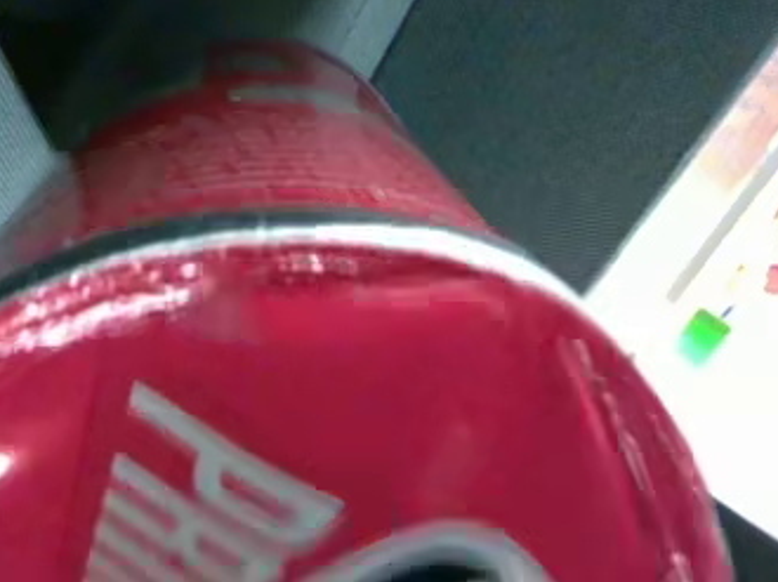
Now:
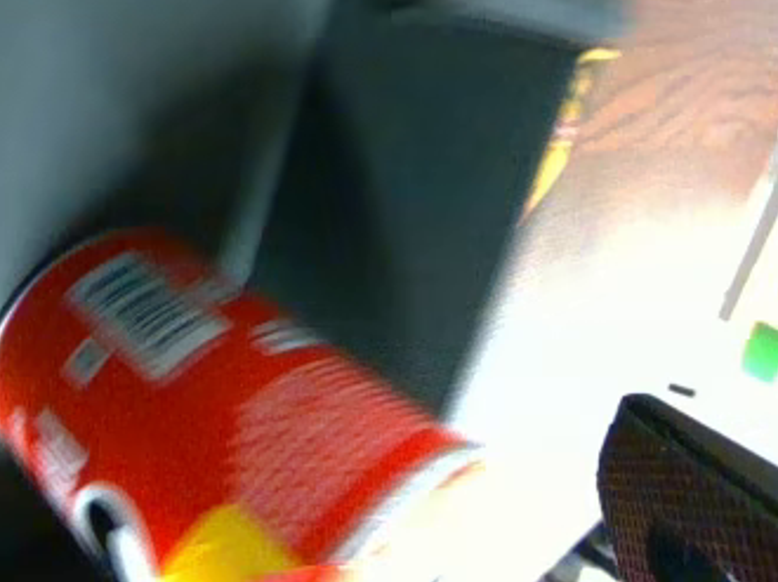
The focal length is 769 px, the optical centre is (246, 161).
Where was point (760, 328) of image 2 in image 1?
[701, 314]
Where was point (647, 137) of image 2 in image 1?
hidden
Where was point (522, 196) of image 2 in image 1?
[690, 125]
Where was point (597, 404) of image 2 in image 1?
hidden
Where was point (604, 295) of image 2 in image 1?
hidden
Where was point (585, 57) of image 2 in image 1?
out of view
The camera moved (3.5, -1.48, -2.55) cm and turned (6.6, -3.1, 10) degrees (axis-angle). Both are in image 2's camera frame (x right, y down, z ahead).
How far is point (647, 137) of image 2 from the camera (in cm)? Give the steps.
In image 1: hidden, so can't triangulate
Depth ≈ 47.4 cm
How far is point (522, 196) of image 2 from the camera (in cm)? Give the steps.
In image 1: (690, 125)
Lens distortion: small
With the camera's turn undone = (690, 125) rotated by (-6.6, 3.1, -10) degrees = (739, 131)
Shift in x = 739 - 522 = 217 px
Pixels from centre = 739 - 246 = 493 px
Depth = (focal length * move right - pixels from centre * move ahead) / shift = (769 * 3.5 - 493 * (-2.55)) / 217 = (2691.5 - (-1257.15)) / 217 = 3948.65 / 217 = 18.2 cm
